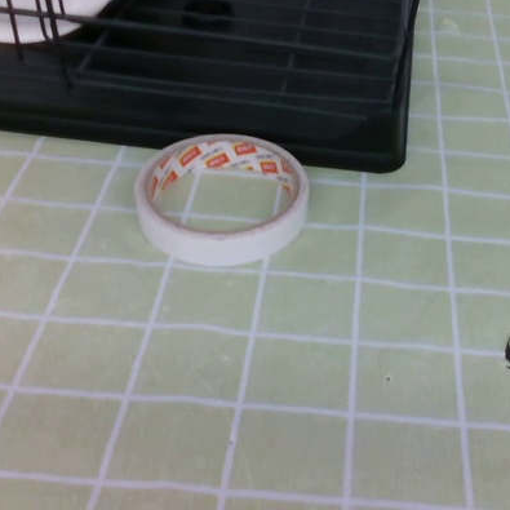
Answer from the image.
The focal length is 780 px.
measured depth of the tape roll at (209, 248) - 39.4 cm
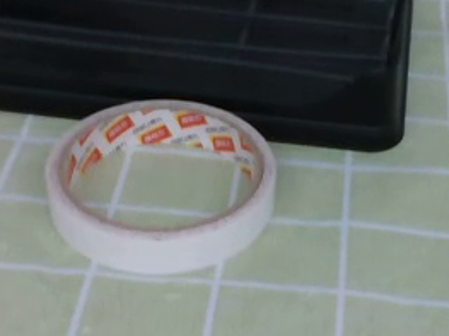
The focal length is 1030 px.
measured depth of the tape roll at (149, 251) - 39.4 cm
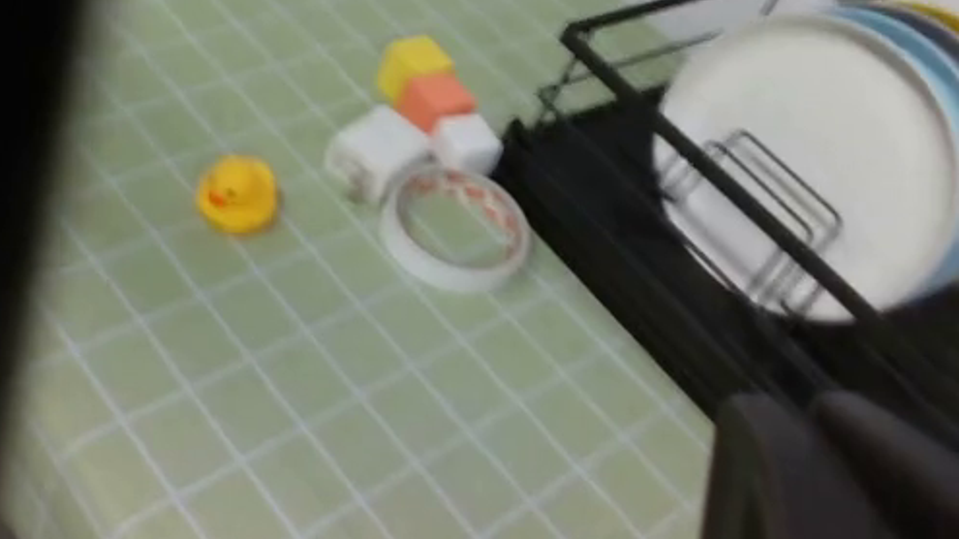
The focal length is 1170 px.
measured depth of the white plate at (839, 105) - 70.2 cm
